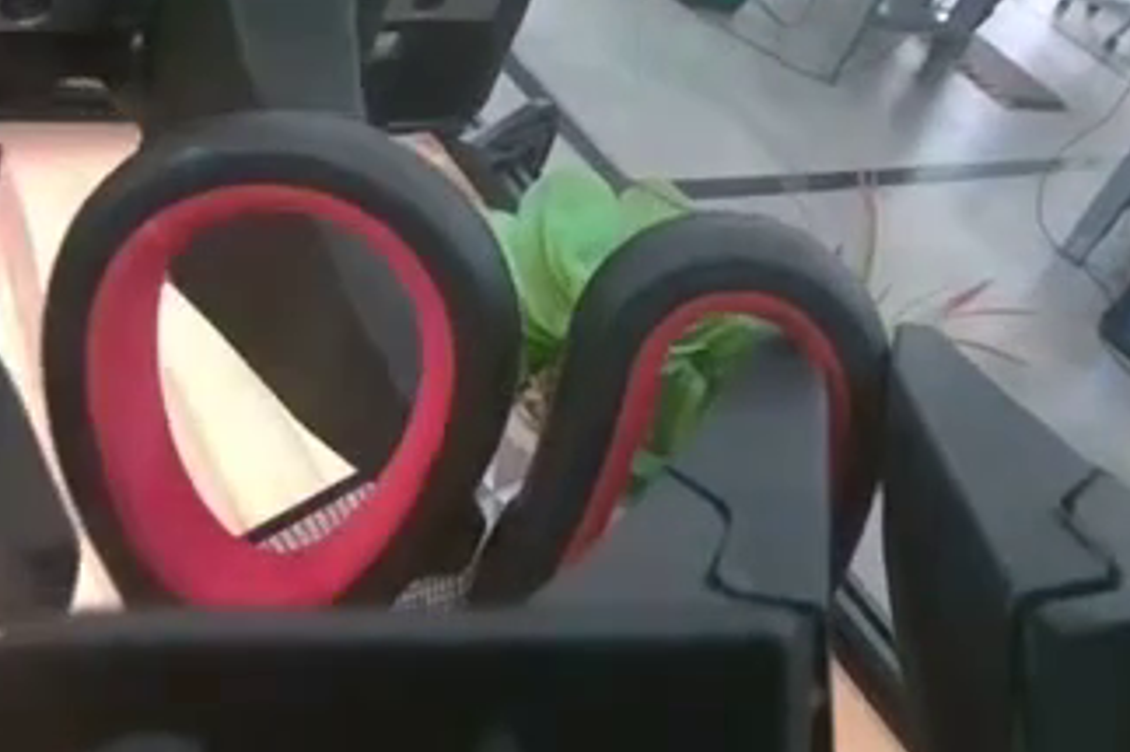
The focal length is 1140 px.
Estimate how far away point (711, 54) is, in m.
3.440
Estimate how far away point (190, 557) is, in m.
0.102
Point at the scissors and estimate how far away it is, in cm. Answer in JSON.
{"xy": [239, 166], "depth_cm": 9.8}
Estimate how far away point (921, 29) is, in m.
4.097
